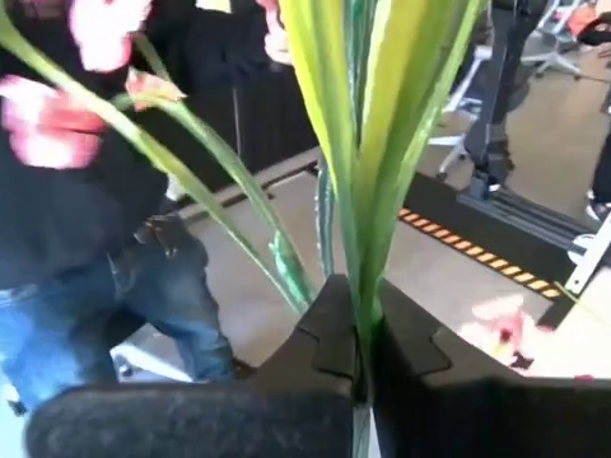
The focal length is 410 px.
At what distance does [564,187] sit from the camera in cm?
246.1

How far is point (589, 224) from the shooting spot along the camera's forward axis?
2.564 feet

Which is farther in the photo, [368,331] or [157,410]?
[368,331]

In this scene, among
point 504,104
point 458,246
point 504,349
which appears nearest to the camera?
point 504,349

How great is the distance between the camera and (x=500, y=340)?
60.2cm

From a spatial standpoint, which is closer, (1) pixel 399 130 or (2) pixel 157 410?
(2) pixel 157 410

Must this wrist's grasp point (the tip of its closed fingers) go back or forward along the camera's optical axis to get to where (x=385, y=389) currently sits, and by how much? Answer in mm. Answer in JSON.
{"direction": "back", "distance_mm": 36}

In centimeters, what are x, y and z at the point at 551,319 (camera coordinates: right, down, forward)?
(37.6, 13.9, 62.6)

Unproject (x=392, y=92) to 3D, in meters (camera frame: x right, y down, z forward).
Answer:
(0.017, -0.026, 0.079)

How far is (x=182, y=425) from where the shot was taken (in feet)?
0.115

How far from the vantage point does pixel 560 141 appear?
296.4cm

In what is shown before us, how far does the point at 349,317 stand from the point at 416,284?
1883 millimetres

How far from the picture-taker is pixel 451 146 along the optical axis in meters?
2.860

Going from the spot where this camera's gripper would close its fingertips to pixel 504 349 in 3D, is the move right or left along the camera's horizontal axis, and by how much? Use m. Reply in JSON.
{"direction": "right", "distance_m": 0.269}

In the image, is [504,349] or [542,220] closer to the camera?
[504,349]

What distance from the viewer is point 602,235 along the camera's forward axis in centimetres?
68.2

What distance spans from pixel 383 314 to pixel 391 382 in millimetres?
15

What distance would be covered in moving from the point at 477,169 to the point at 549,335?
1.218 feet

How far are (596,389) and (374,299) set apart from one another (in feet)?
0.169

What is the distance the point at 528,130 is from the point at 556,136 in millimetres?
197

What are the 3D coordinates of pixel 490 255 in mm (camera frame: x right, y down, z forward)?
(918, 129, 2041)

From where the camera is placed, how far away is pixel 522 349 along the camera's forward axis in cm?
58.0

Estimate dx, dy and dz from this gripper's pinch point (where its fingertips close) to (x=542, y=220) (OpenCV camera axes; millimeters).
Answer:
(462, -35, 708)

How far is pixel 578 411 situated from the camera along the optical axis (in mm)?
34

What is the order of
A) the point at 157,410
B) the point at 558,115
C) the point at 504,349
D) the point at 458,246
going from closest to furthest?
the point at 157,410 → the point at 504,349 → the point at 458,246 → the point at 558,115

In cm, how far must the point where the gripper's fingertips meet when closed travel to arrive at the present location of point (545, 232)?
83.6

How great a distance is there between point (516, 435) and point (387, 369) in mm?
36
